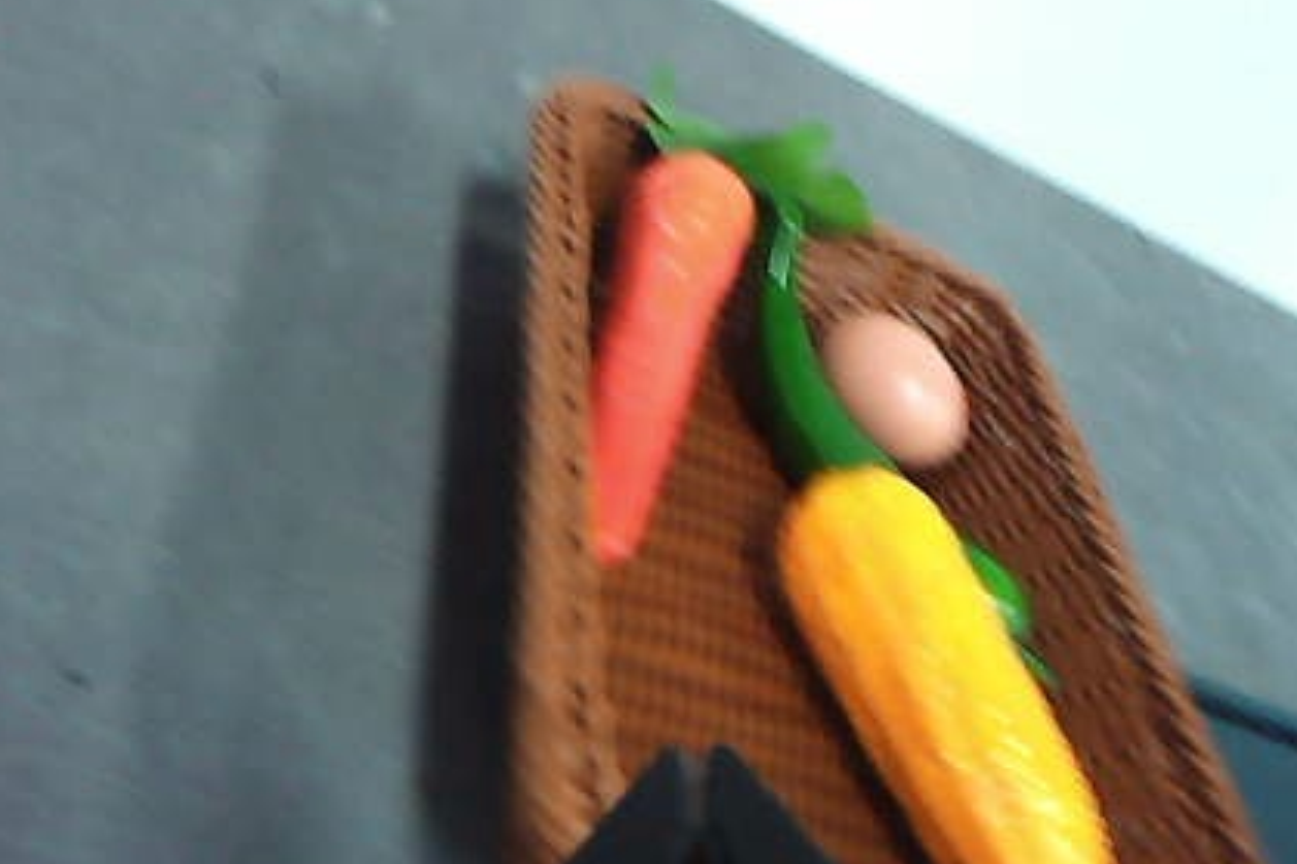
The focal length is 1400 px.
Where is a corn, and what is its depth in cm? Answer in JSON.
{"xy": [954, 723], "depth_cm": 33.9}
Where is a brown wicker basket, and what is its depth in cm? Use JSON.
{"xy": [663, 648], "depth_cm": 36.0}
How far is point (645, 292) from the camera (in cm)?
40.4
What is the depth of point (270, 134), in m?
0.442
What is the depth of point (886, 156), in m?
0.731
